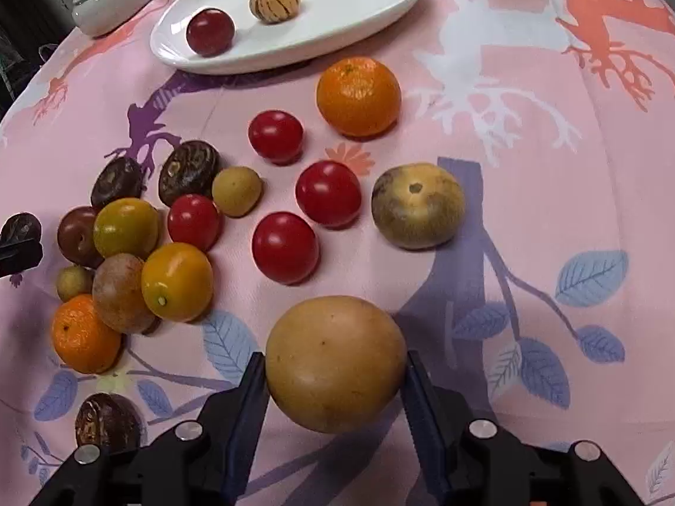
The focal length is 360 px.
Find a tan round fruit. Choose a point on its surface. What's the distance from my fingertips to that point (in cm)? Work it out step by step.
Where the fingertips would meet: at (340, 370), depth ≈ 12.9 cm
Tan round fruit: at (336, 362), depth ≈ 9.4 cm
Ahead = object depth - fingertip depth = 9.4 - 12.9 = -3.5 cm
Right of the fingertips ≈ -0.2 cm
Down from the fingertips ≈ -1.2 cm
Total distance = √(ahead² + right² + down²) = √((-3.5)² + (-0.2)² + (-1.2)²) = 3.7 cm
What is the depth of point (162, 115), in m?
0.242
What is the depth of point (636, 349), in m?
0.124
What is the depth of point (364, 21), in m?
0.190
